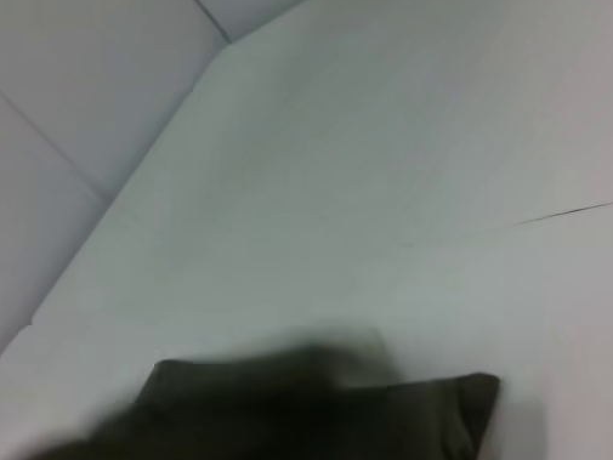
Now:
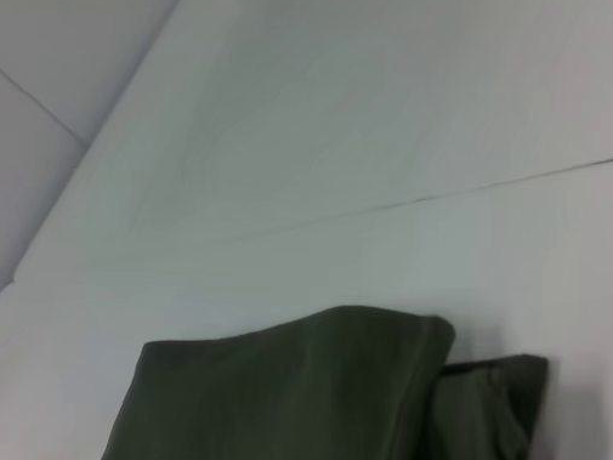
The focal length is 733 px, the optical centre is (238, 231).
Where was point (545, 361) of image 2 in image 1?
[498, 379]
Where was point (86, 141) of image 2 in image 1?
[109, 196]
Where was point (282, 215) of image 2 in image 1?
[282, 260]
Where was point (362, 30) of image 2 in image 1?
[364, 102]
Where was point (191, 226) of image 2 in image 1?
[199, 270]
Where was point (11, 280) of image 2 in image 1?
[29, 322]
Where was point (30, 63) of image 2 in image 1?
[63, 123]
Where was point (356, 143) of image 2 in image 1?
[351, 198]
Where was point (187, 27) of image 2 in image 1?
[209, 96]
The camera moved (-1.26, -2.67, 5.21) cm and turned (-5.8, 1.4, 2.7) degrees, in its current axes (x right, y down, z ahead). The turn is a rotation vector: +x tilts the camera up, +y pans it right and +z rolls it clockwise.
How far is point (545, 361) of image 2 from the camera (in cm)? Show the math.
Match in image 1: (498, 379)
Lens distortion: small
Corrected for the turn = (498, 379) rotated by (5.8, -1.4, -2.7) degrees = (479, 291)
Parallax in y = 291 − 361 = -70 px
Pixels from centre = 291 − 231 = 60 px
Depth = (focal length × move down − pixels from centre × move ahead) / parallax = (733 × (-2.67) − 60 × 5.21) / (-70) = (-1957.11 − 312.6) / (-70) = -2269.71 / (-70) = 32.4 cm
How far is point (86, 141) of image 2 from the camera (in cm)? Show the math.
Match in image 1: (109, 196)
Lens distortion: small
Corrected for the turn = (109, 196) rotated by (5.8, -1.4, -2.7) degrees = (86, 127)
Parallax in y = 127 − 141 = -14 px
Pixels from centre = 127 − 231 = -104 px
Depth = (focal length × move down − pixels from centre × move ahead) / parallax = (733 × (-2.67) − (-104) × 5.21) / (-14) = (-1957.11 − (-541.84)) / (-14) = -1415.27 / (-14) = 101.1 cm
